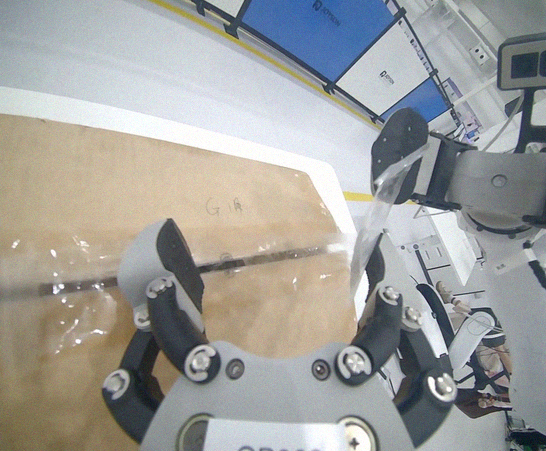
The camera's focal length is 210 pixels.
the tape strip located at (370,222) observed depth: 10.4 cm
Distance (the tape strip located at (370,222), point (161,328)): 10.0 cm
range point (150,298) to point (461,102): 631.0 cm
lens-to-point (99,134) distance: 14.4 cm
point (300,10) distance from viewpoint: 177.8 cm
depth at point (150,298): 7.5 cm
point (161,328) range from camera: 6.7 cm
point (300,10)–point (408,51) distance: 157.8 cm
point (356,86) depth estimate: 281.6 cm
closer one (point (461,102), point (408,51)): Point (408,51)
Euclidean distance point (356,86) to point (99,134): 351.3 cm
